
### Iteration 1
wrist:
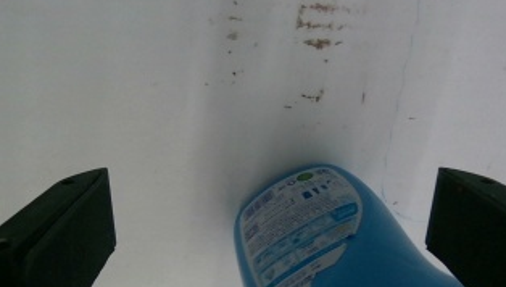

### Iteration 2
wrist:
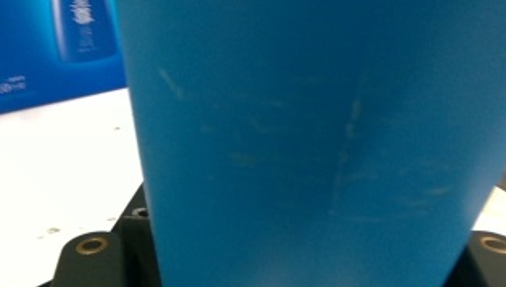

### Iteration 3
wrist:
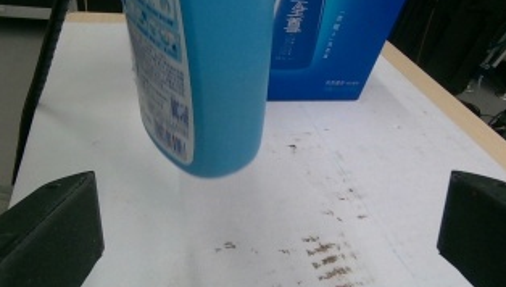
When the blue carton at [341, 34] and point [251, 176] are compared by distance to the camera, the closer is point [251, 176].
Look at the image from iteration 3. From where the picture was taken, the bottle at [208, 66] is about 5.4 in away.
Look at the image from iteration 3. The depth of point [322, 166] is 14.1 in.
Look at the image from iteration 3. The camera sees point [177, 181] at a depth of 12.1 in.
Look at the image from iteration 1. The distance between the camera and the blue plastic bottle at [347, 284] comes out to 5.4 in.
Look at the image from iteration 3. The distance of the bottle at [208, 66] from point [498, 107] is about 90.9 in.
